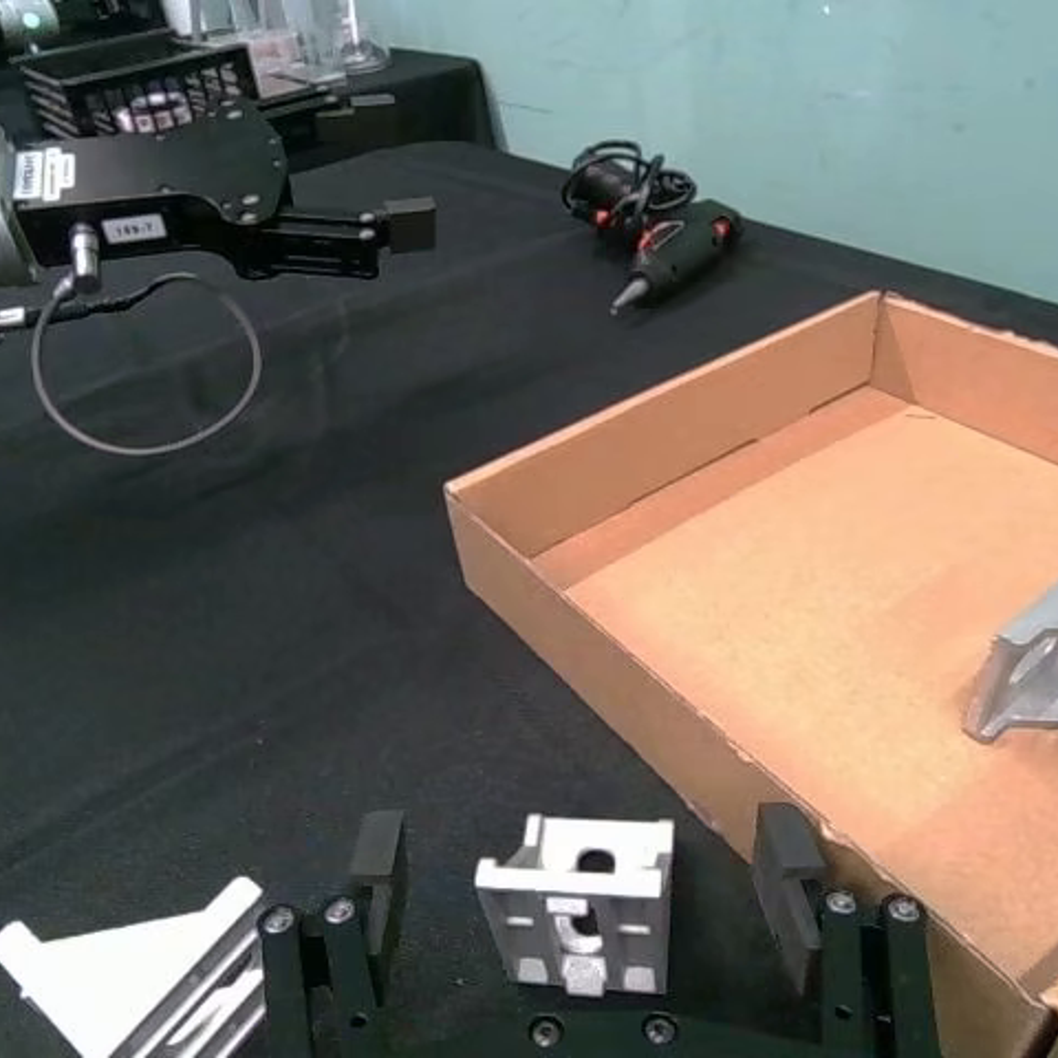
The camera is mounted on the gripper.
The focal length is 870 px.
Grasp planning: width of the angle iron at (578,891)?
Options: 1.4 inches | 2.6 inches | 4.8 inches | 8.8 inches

1.4 inches

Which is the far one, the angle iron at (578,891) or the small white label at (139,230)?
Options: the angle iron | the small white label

the small white label

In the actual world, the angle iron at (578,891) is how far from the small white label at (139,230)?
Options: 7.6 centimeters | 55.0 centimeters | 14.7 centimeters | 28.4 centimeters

28.4 centimeters

